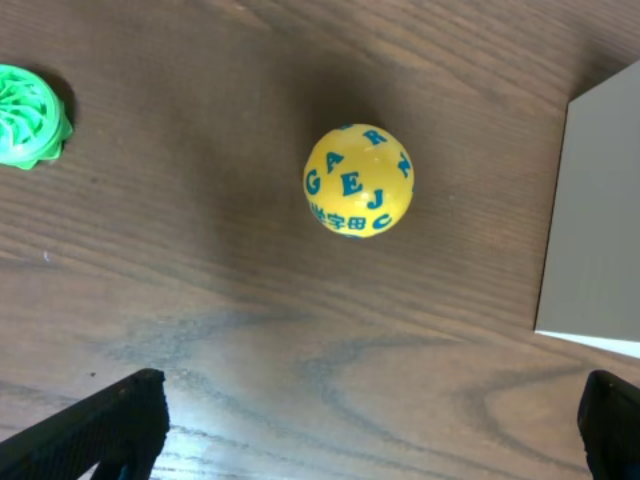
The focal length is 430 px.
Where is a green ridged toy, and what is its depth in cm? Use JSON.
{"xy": [4, 119], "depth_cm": 22.3}
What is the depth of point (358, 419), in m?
0.28
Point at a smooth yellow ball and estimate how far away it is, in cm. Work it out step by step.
Position in the image: (359, 172)
Opposite edges: (349, 235), (367, 126)
Span in pixels = sqrt((367 - 349)**2 + (235 - 126)**2) = 110 px
Actual span ~ 6.2 cm
Distance = focal length * actual span / span in pixels = 430 * 6.2 / 110 = 24.2 cm
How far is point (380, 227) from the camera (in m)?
0.25
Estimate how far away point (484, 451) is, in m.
0.30
